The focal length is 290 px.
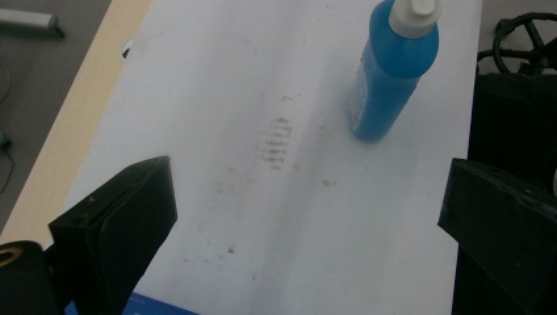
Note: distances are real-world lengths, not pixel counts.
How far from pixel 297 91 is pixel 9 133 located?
1.447 metres

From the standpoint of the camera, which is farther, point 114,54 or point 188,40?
point 114,54

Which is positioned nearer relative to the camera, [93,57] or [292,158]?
[292,158]

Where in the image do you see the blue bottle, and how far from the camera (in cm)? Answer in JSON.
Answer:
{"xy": [393, 70], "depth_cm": 22.6}

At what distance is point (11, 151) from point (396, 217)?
1539 mm

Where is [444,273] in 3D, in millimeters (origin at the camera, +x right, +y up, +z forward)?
(188, -131, 320)

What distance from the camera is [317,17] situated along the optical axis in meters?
0.428

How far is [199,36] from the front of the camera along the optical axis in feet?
1.447

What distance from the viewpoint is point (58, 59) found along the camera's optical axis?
1.303 metres

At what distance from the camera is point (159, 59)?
0.436m

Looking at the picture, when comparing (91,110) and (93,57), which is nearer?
(91,110)

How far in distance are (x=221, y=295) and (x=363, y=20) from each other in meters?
0.423

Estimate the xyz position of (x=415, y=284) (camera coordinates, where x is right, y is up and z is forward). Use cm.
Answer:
(15.5, -14.3, 32.0)

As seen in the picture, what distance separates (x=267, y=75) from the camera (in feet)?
1.346

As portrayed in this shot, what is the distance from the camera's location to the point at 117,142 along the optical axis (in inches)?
15.99

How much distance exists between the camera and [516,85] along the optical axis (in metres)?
0.456

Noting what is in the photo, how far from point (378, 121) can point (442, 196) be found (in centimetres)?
12.8

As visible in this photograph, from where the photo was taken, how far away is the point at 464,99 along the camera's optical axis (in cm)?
37.3
